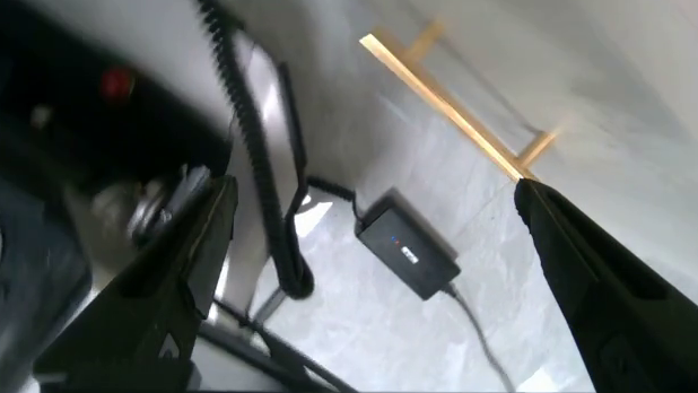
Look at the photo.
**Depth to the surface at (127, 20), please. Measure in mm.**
I'd estimate 401 millimeters.

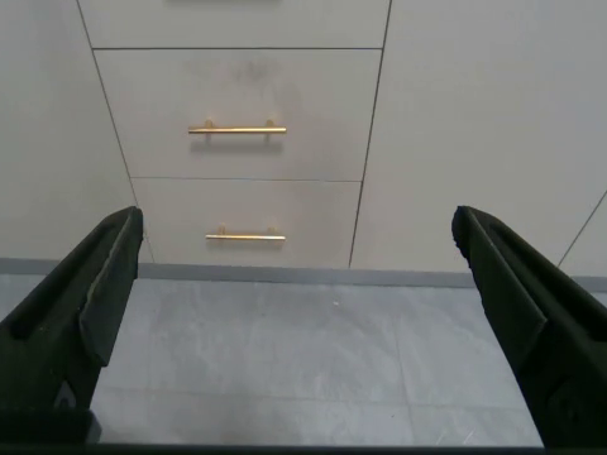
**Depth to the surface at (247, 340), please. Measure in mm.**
I'd estimate 869 millimeters.

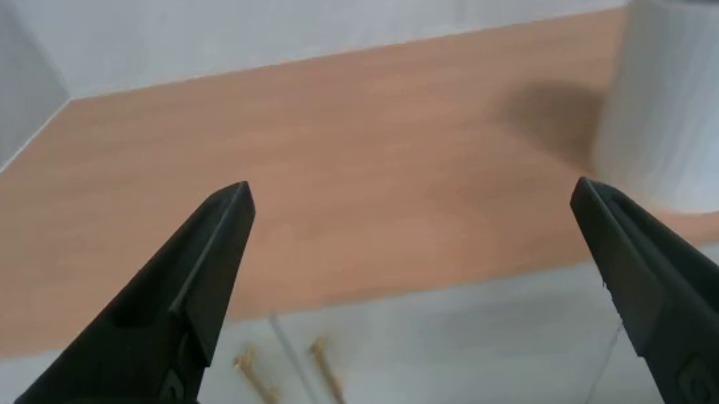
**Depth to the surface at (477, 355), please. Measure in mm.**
I'd estimate 530 millimeters.

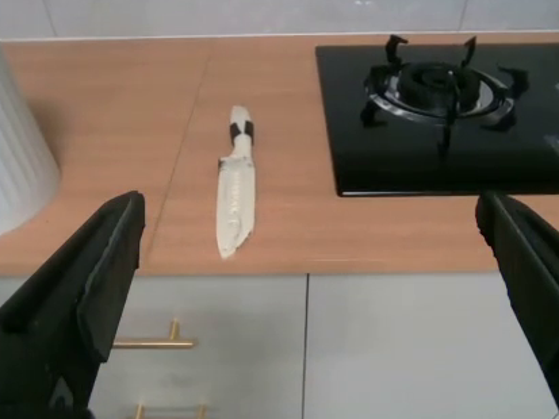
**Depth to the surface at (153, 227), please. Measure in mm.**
I'd estimate 464 millimeters.

